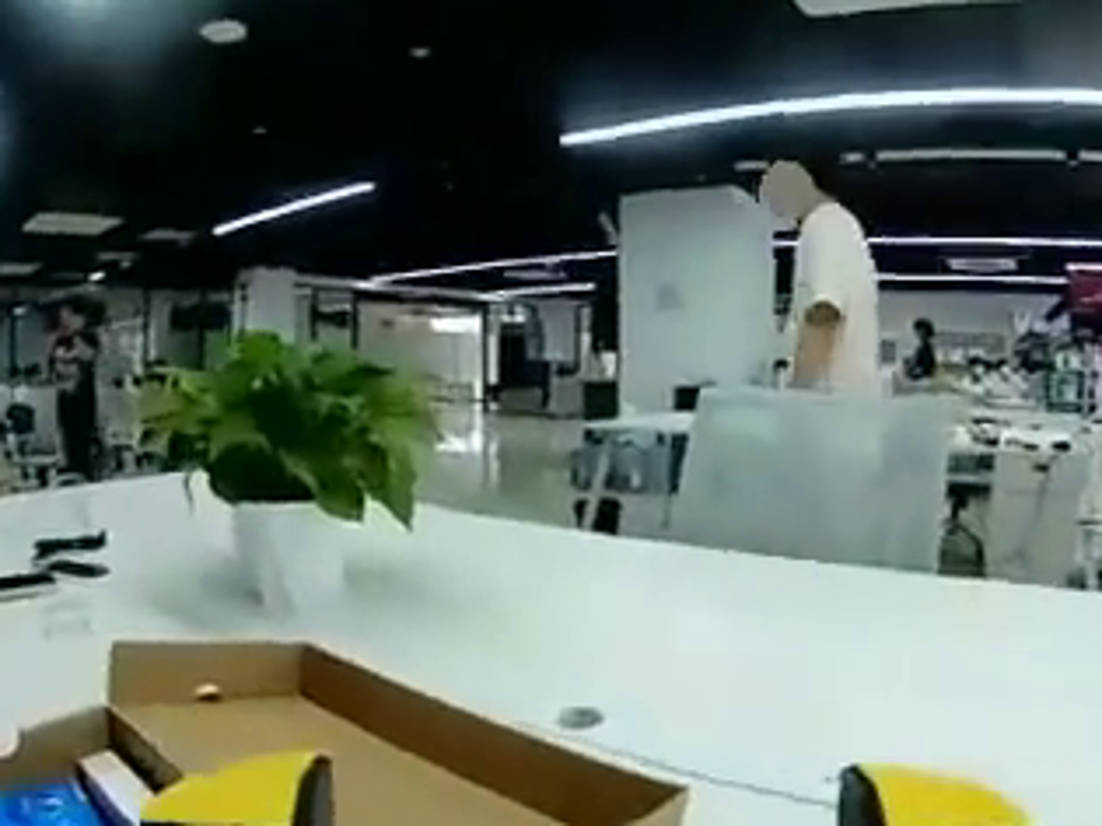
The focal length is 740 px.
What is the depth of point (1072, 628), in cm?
68.9
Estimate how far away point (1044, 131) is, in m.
3.565
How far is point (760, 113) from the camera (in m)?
3.852
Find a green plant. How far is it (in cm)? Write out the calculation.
Position in the image: (299, 425)
Edges: (274, 502), (298, 346)
Apparent size = √((298 − 274)² + (502 − 346)²) = 158 px
True size ≈ 18.6 cm
Distance from the camera = focal length × true size / apparent size = 740 × 18.6 / 158 = 87.1 cm
